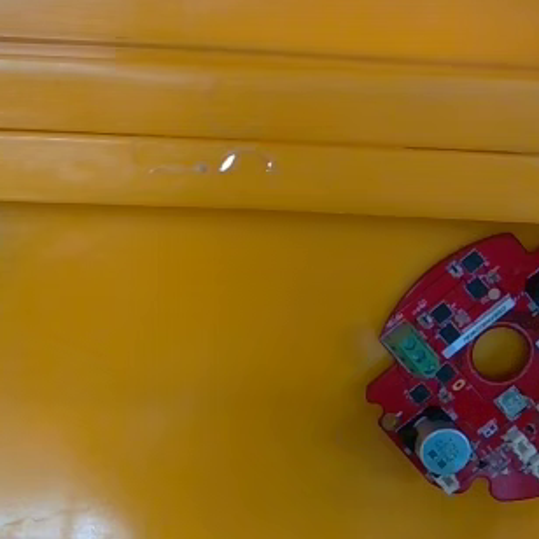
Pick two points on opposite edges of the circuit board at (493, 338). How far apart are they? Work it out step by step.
Actual size: about 8.9 cm
Opposite edges: (493, 237), (493, 496)
Size in the image = 496 - 237 = 259 px
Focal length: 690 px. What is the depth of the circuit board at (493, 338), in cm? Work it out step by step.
Depth = focal length * actual size / size in the image = 690 * 8.9 / 259 = 23.7 cm
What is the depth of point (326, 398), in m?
0.240
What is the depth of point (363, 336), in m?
0.233
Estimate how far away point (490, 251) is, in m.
0.222
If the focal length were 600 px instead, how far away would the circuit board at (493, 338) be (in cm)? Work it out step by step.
Depth = focal length * actual size / size in the image = 600 * 8.9 / 259 = 20.6 cm
